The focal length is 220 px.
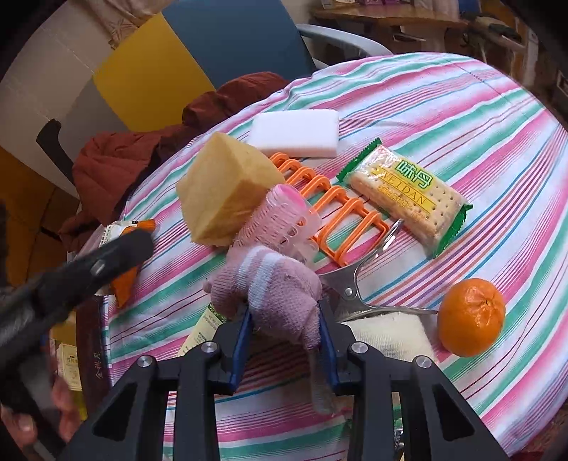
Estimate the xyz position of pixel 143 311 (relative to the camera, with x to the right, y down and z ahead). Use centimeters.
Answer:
(-16.6, 7.7, 21.4)

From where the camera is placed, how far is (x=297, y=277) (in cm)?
10.2

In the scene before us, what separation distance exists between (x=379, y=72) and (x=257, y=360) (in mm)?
387

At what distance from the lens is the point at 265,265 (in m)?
0.10

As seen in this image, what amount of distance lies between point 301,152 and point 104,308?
1.213 ft

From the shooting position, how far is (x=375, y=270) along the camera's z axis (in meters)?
0.15

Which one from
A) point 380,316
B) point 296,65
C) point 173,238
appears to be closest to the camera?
point 380,316

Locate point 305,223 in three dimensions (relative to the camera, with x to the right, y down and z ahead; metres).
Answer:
(0.014, -0.014, 0.133)

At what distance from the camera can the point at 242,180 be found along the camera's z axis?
0.412 feet

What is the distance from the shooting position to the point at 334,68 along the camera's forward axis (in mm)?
254

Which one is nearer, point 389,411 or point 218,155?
point 389,411

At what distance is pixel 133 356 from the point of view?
0.640 feet

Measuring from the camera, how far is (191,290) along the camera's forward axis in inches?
7.83

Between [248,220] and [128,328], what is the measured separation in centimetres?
22.6

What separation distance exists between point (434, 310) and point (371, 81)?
292mm

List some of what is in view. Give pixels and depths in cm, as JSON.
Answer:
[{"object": "pink hair roller", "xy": [280, 220], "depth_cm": 13.0}]

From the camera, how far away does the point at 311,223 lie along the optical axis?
5.30 inches

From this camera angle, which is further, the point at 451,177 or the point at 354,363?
the point at 451,177
